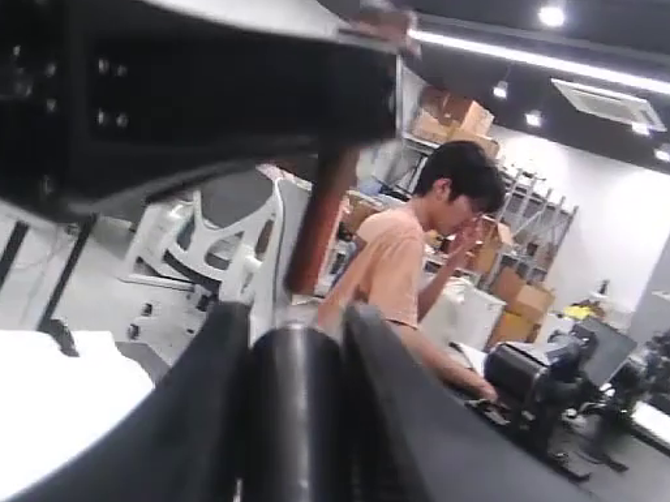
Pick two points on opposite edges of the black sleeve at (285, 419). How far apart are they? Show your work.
Physical span ≈ 1.5 cm
Endpoints: (242, 421), (343, 417)
Apparent span = sqrt((343 - 242)^2 + (421 - 417)^2) = 101 px
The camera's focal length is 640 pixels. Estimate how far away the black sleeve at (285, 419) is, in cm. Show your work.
Distance = focal length * physical span / apparent span = 640 * 1.5 / 101 = 9.5 cm
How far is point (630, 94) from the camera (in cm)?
519.4
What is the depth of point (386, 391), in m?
0.085
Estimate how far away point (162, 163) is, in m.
0.148
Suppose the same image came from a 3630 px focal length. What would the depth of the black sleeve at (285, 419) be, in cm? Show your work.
Distance = focal length * physical span / apparent span = 3630 * 1.5 / 101 = 53.9 cm
